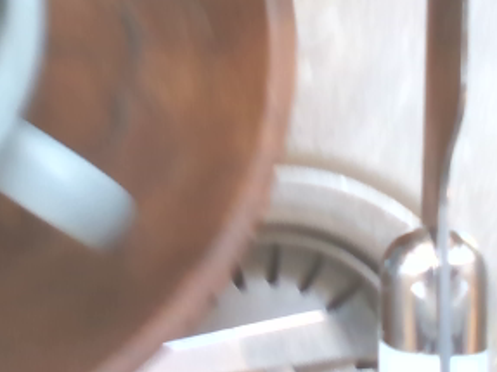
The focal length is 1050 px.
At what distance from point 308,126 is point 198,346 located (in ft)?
0.210

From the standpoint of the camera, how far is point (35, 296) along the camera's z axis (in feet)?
0.805

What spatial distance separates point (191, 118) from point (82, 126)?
30 millimetres

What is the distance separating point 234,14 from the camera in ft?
0.789

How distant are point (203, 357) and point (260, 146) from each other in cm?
7.4

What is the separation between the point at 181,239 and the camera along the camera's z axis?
0.232m

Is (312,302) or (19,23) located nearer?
(19,23)

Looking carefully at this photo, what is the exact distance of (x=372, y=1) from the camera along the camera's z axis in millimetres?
281

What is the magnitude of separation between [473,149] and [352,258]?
0.140 feet

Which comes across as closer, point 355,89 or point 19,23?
point 19,23

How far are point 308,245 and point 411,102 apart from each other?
46 mm

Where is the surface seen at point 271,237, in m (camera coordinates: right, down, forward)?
(0.006, 0.014, 0.277)

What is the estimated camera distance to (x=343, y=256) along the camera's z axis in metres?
0.278

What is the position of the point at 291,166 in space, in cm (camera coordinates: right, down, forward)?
(1.1, -0.5, 27.7)

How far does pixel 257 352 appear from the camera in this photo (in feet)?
0.906

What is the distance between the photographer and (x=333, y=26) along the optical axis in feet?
0.918

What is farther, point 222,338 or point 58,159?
point 222,338

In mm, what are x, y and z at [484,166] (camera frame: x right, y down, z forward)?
(61, -5, 279)

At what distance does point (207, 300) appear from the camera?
21.5 cm

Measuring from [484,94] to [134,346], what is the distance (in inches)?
4.85

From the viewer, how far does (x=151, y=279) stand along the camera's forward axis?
230 millimetres
